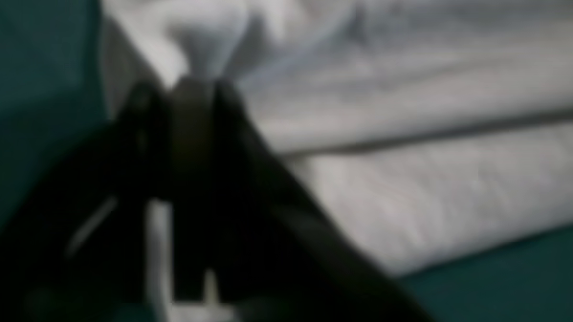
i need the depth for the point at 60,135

About 12.7 cm from the camera.

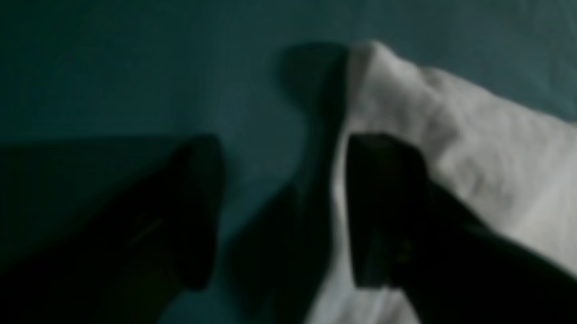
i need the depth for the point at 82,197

About 11.0 cm from the camera.

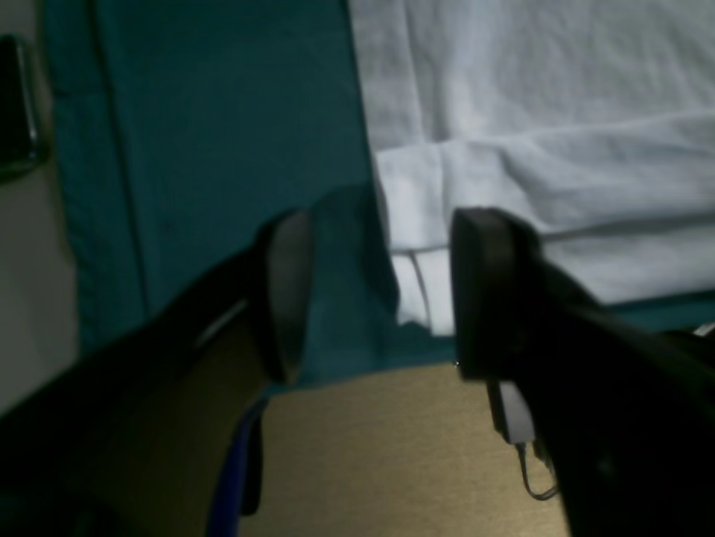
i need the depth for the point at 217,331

About 7.3 cm from the camera.

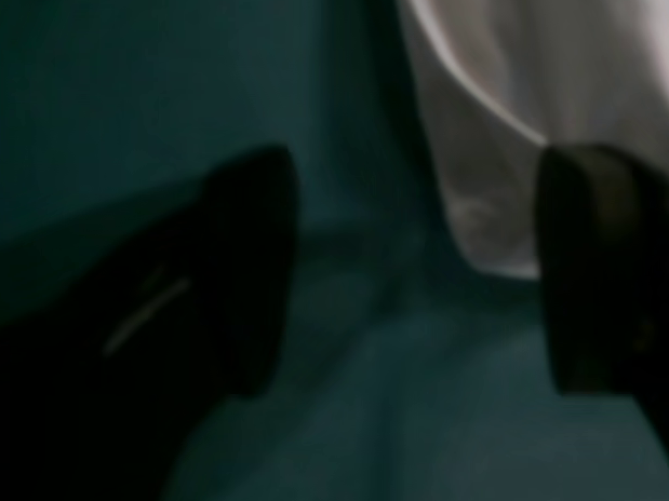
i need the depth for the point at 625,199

About 7.5 cm from the camera.

